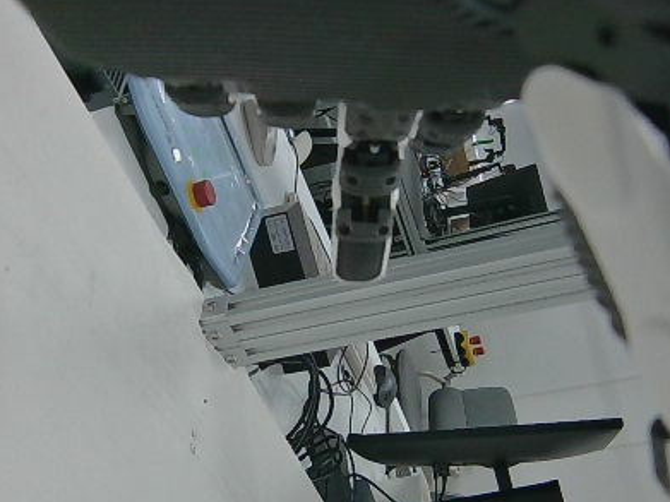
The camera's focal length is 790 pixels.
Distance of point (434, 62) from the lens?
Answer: 8.7cm
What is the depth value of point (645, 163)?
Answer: 8.1cm
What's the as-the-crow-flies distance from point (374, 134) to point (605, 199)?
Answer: 10.7cm
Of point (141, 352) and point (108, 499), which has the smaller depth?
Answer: point (108, 499)
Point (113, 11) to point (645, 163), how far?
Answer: 5.6cm
